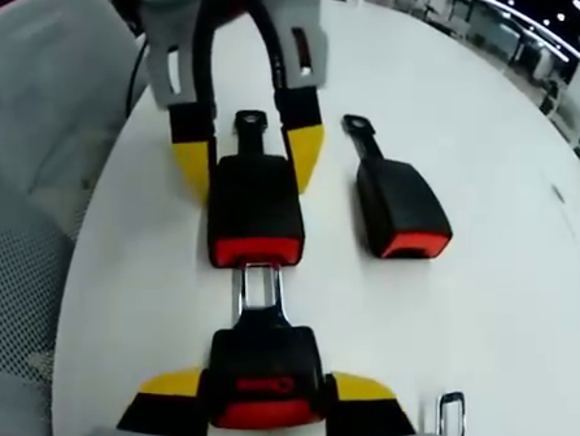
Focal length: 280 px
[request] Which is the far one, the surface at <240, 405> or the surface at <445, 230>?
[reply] The surface at <445, 230>
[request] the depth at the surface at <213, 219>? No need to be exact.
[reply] 0.14 meters
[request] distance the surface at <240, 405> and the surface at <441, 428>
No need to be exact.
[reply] 0.12 meters
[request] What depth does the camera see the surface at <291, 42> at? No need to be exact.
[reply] 0.12 meters
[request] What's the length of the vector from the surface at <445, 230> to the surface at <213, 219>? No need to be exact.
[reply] 0.14 meters
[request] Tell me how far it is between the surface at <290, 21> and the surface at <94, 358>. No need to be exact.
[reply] 0.21 meters
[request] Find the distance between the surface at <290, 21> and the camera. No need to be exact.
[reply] 0.12 meters
